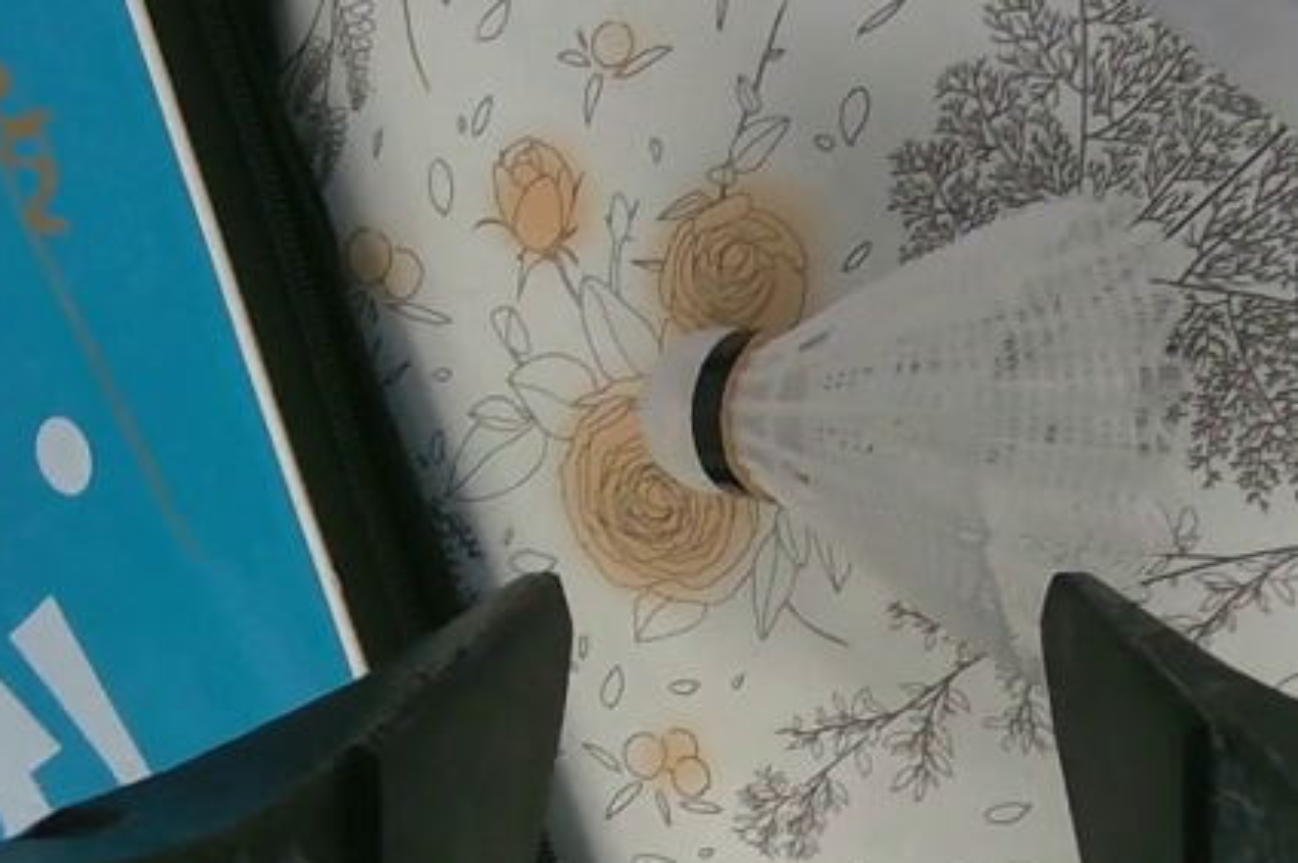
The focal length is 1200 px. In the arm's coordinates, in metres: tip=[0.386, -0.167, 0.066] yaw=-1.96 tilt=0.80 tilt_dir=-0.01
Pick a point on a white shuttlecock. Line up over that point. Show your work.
White shuttlecock: pixel (965, 423)
Where the gripper would land: (873, 555)
Offset right in the picture ≈ 0.014 m
Offset up in the picture ≈ 0.020 m
Picture right, in the arm's axes = (cos(yaw), sin(yaw)) = (cos(-1.96), sin(-1.96)) = (-0.379, -0.925)
Picture up, in the arm's axes = (-sin(yaw), cos(yaw)) = (0.925, -0.379)
Move = offset right * picture right + offset up * picture up = 0.014 * (-0.379, -0.925) + 0.020 * (0.925, -0.379) = (0.013, -0.021) m
Target = tip + move = (0.386, -0.167) + (0.013, -0.021) = (0.399, -0.188) m
Distance to move = sqrt(0.013^2 + (-0.021)^2) = 0.025 m
Lined up to begin with (within 0.02 m)? 0.025 >= 0.02, so no
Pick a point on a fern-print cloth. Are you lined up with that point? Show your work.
Fern-print cloth: pixel (665, 41)
Where the gripper would land: (873, 555)
Offset right in the picture ≈ -0.041 m
Offset up in the picture ≈ 0.079 m
Picture right, in the arm's axes = (cos(yaw), sin(yaw)) = (cos(-1.96), sin(-1.96)) = (-0.379, -0.925)
Picture up, in the arm's axes = (-sin(yaw), cos(yaw)) = (0.925, -0.379)
Move = offset right * picture right + offset up * picture up = -0.041 * (-0.379, -0.925) + 0.079 * (0.925, -0.379) = (0.089, 0.008) m
Target = tip + move = (0.386, -0.167) + (0.089, 0.008) = (0.475, -0.159) m
Distance to move = sqrt(0.089^2 + 0.008^2) = 0.089 m
Lined up (within 0.02 m)? 0.089 >= 0.02, so no
